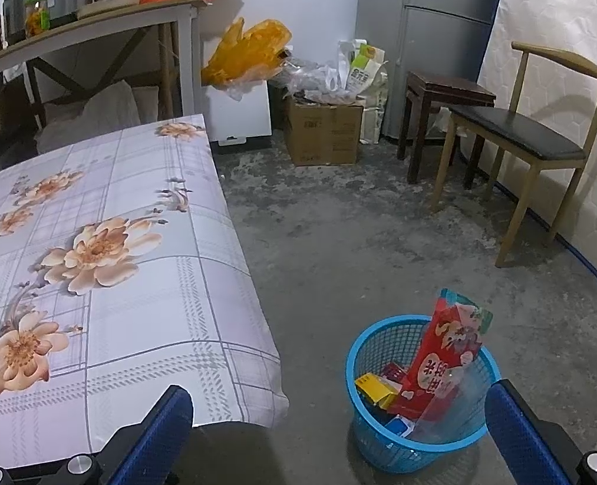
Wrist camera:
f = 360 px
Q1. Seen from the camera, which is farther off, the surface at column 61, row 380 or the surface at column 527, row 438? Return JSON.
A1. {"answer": "surface at column 61, row 380"}

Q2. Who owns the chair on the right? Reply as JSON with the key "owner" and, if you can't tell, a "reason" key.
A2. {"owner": null, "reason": "The photo can't show who owns the chair."}

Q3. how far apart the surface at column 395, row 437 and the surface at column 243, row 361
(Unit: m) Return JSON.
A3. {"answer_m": 0.306}

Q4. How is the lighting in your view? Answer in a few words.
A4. Somewhat dim indoor lighting

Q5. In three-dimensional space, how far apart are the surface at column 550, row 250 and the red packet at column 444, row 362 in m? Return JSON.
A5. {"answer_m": 0.982}

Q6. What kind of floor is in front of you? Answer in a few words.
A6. Bare grey concrete-like floor

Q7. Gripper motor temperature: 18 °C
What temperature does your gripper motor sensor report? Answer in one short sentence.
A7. The gripper motor temperature reads 18 °C.

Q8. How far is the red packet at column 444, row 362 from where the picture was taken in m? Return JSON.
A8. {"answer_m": 0.510}

